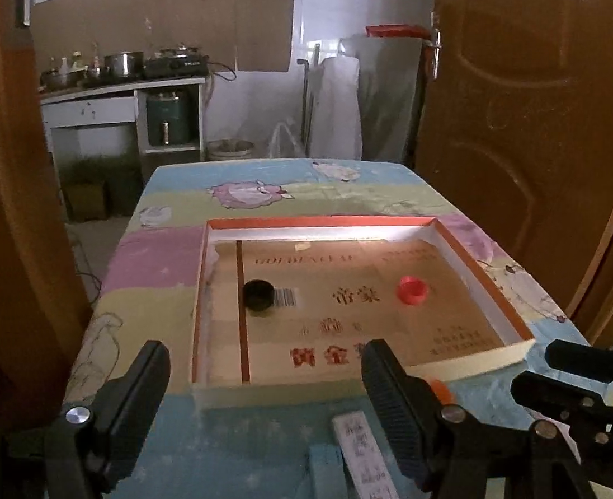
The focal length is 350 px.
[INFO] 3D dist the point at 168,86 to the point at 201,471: 178.5 centimetres
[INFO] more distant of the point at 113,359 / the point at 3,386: the point at 113,359
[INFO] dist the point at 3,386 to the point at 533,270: 90.4 centimetres
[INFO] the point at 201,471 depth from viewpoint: 17.9 centimetres
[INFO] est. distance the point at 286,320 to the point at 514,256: 70.2 centimetres
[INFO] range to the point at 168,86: 152.5 centimetres
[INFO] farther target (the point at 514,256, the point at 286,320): the point at 514,256
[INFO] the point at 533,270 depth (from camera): 67.7 centimetres
